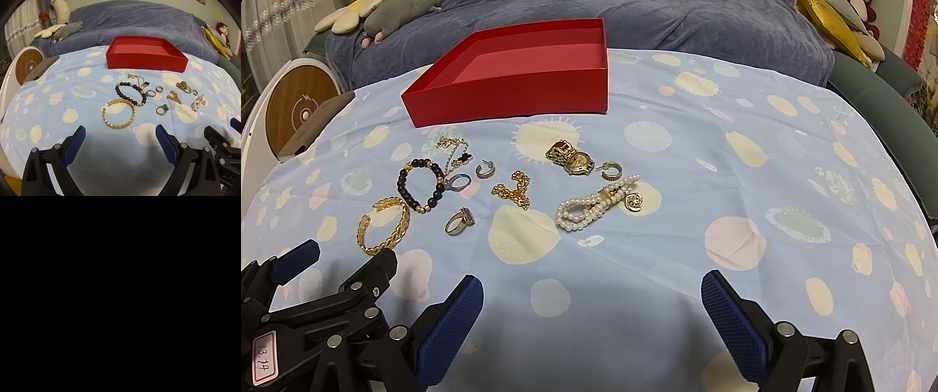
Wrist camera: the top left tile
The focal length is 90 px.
Pixel (95, 37) and the red box at (144, 60) sit about thirty inches from each other.
Pixel (144, 93) has a depth from the camera of seven inches.
The z-distance from the camera to pixel (59, 118) is six inches.
Of the two, pixel (138, 154) and the cloth at (60, 105), the one nearest the camera is pixel (138, 154).
